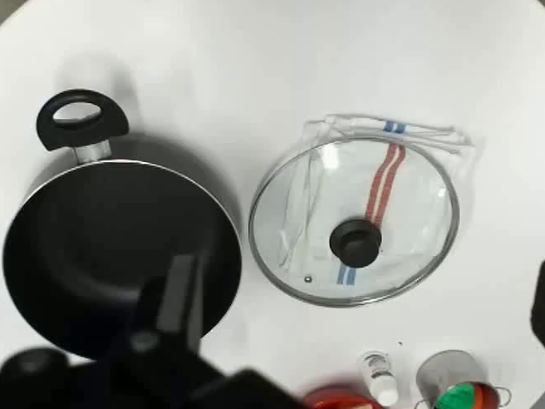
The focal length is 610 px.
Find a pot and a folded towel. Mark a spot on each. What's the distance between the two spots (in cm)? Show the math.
Pot: at (110, 226), depth: about 72.5 cm
Folded towel: at (329, 129), depth: about 69.2 cm
Offset in the image plane: about 28.0 cm
Depth offset = 72.5 - 69.2 = 3.3 cm
Total distance = sqrt(offset in the image plane^2 + depth offset^2) = sqrt(28.0^2 + 3.3^2) = 28.2 cm
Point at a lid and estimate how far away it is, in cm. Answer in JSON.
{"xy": [383, 184], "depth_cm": 71.2}
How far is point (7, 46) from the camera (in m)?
0.622
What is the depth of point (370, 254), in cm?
70.3
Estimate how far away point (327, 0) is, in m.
0.630
